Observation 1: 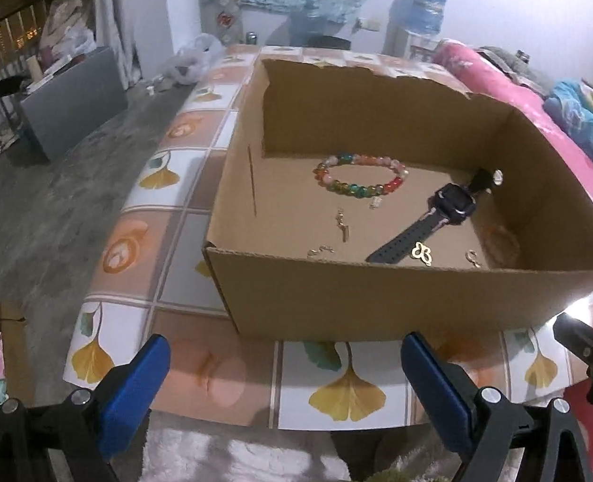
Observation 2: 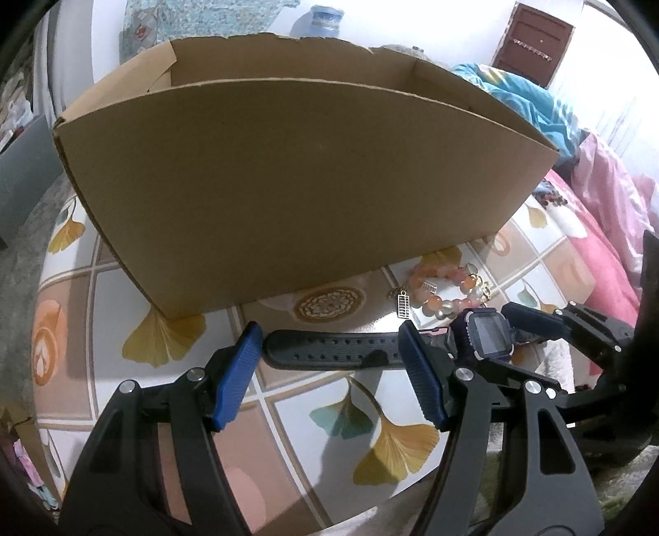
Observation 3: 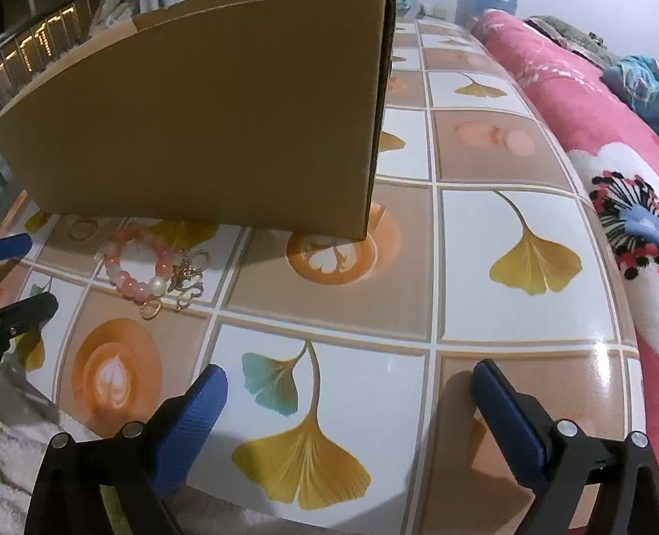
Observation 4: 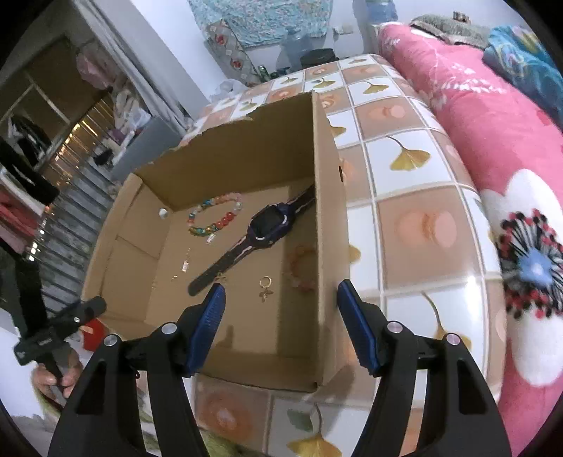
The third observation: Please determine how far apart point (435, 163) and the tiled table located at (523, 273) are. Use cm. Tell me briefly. Estimated: 9.1 cm.
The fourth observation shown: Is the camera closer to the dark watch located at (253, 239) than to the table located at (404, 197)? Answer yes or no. no
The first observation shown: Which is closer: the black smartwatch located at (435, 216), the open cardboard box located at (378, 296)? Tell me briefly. It's the open cardboard box.
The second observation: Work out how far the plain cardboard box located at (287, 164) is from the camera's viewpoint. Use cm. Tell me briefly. Around 6.6 cm.
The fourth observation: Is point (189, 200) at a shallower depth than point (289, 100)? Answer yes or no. no
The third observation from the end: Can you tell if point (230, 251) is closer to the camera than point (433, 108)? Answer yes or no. no
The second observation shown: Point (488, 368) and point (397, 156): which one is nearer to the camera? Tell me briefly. I'd say point (397, 156).
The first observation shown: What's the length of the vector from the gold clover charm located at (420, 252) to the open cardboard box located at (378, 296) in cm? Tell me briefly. I get 14.1 cm.
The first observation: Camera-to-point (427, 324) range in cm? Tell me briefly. I'd estimate 16.8 cm.
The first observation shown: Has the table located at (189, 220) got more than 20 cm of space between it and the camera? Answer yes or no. yes
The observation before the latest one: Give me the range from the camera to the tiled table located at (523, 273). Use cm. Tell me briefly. The camera is 11.9 cm from the tiled table located at (523, 273).
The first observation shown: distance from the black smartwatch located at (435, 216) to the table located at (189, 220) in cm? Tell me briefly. Estimated: 23.8 cm.
